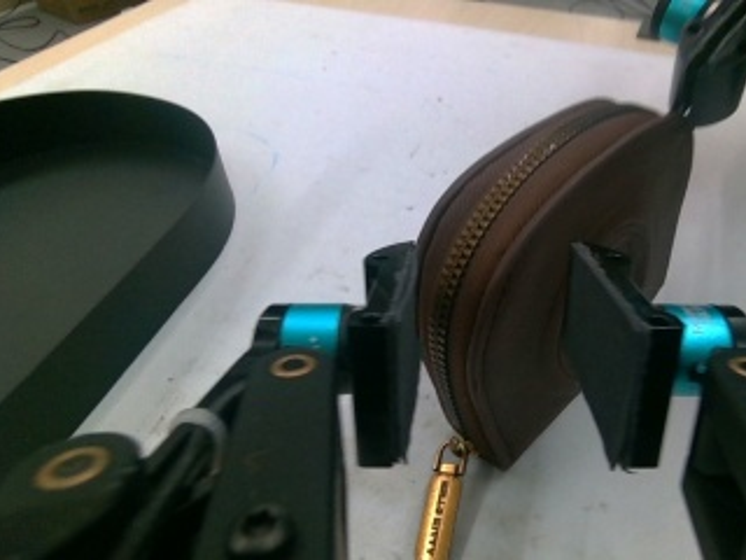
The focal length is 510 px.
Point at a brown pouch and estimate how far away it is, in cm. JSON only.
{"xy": [583, 180], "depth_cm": 10.5}
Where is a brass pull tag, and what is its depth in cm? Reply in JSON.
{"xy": [434, 533], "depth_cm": 13.9}
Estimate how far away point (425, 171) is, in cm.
26.2
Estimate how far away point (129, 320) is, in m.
0.174
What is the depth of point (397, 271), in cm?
9.6
